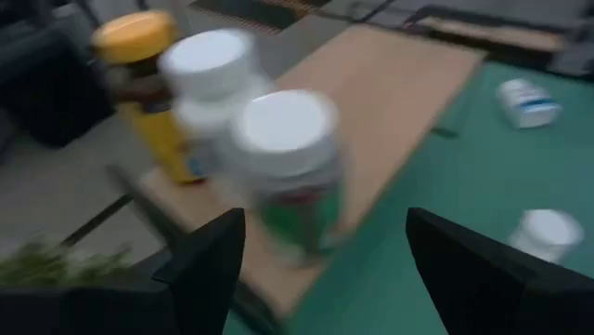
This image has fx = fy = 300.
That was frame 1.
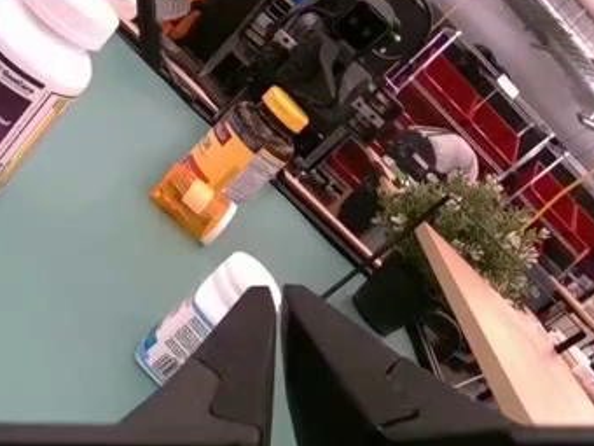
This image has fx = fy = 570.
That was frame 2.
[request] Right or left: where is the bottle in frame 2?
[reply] left
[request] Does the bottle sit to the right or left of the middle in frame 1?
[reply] left
